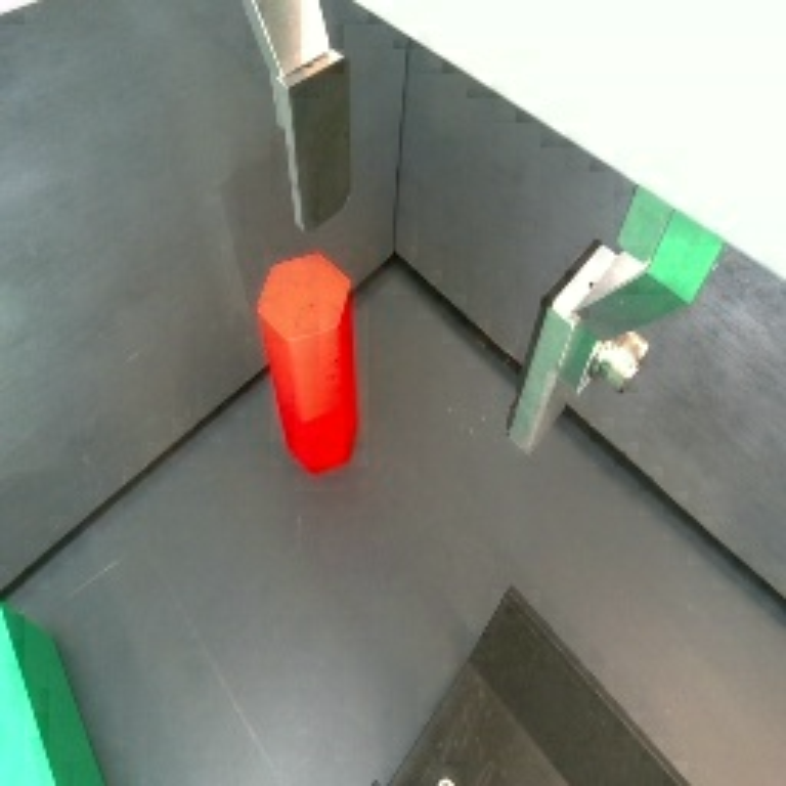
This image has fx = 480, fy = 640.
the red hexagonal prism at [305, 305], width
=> 1.7 inches.
